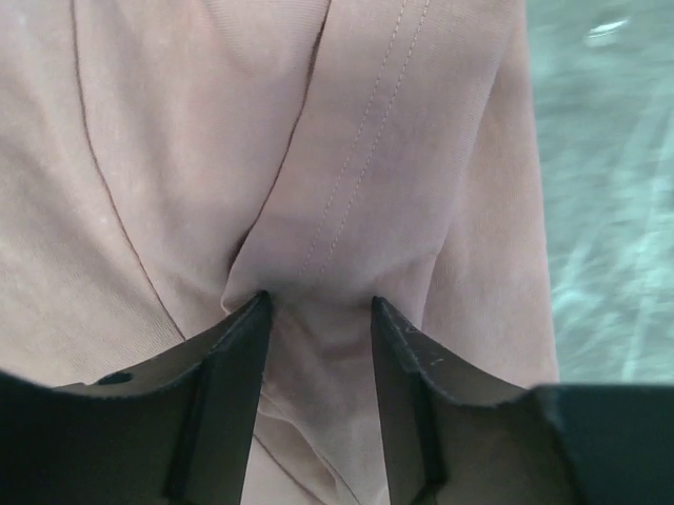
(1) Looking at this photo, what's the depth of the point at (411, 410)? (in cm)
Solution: About 7 cm
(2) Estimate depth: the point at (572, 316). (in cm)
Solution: About 19 cm
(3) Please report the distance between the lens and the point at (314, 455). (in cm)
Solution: About 17 cm
